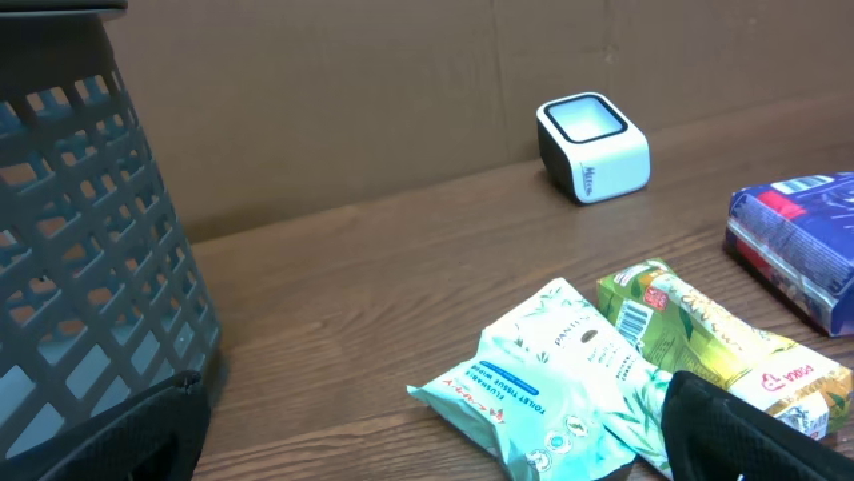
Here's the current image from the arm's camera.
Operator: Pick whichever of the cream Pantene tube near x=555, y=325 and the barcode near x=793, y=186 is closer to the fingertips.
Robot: the cream Pantene tube
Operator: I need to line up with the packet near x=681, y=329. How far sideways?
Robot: right: 15.0 cm
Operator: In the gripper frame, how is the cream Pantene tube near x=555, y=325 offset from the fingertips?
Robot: right: 8.7 cm, then down: 10.8 cm, then forward: 16.9 cm
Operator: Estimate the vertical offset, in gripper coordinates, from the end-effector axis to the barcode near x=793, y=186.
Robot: down: 3.4 cm
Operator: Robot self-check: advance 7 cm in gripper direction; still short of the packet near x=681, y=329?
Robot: yes
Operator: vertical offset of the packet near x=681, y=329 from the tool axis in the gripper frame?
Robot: down: 8.7 cm
